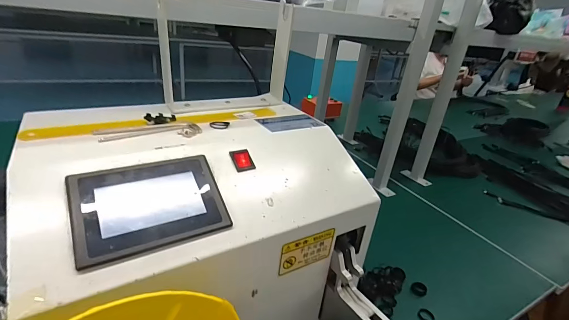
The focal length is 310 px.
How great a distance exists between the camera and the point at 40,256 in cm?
25.5

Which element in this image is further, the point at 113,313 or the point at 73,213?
the point at 73,213

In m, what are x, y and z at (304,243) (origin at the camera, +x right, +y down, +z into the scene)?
(0.024, 0.101, 0.371)

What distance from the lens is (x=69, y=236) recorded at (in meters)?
0.270

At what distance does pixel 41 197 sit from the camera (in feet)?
0.927

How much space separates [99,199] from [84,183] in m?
0.023

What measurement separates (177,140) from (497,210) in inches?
35.78

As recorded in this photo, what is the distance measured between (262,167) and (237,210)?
7.2cm

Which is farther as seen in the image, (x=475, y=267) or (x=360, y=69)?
(x=360, y=69)

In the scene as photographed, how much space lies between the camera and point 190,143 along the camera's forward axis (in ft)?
1.248

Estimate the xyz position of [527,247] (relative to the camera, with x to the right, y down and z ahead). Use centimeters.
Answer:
(63.7, 23.0, 80.4)

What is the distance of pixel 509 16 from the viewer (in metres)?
0.861

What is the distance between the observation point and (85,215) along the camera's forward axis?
11.13 inches

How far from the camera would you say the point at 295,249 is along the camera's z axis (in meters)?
0.367

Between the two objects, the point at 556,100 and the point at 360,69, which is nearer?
the point at 360,69

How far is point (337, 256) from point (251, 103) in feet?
0.970

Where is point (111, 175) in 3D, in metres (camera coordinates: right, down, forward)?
(-0.178, 0.015, 0.315)

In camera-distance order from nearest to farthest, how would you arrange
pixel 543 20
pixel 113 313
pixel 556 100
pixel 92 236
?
pixel 113 313 → pixel 92 236 → pixel 543 20 → pixel 556 100

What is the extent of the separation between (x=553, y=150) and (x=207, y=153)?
1469mm

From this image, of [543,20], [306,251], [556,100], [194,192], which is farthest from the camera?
[556,100]

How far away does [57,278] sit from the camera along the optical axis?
249 mm

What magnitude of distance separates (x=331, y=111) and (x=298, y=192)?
104.0cm

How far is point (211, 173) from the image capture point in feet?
1.177
